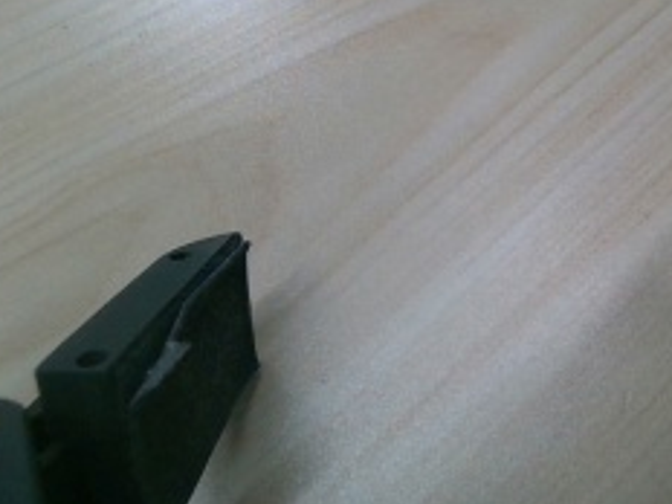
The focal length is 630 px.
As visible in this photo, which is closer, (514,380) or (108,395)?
(108,395)

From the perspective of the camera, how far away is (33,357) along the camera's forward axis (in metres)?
0.118

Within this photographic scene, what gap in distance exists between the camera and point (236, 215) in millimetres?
124

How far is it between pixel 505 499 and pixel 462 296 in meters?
0.034

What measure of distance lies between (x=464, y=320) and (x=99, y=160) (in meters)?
0.080

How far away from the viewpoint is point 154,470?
70 millimetres

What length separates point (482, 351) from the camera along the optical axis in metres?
0.106

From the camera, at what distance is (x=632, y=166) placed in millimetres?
117

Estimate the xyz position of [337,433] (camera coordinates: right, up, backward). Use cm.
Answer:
(0.1, -2.9, -10.4)

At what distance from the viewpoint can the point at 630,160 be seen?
0.388ft

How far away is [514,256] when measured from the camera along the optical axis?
11.3cm

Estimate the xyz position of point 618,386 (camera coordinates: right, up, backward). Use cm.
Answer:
(4.7, -2.3, -10.0)

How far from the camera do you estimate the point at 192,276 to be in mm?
82

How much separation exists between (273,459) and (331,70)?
80 millimetres

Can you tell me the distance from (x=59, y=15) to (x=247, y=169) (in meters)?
0.064

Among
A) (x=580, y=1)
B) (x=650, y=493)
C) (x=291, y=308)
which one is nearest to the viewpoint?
(x=650, y=493)

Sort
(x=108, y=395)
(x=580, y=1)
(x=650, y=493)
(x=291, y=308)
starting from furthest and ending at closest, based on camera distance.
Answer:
(x=580, y=1), (x=291, y=308), (x=650, y=493), (x=108, y=395)

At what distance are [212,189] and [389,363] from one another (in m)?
0.050

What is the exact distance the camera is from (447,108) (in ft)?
0.423

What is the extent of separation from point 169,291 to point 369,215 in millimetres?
51

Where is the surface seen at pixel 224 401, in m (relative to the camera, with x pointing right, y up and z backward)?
(-0.014, -0.020, -0.086)

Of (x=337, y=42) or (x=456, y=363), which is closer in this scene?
(x=456, y=363)

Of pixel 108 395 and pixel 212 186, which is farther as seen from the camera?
pixel 212 186
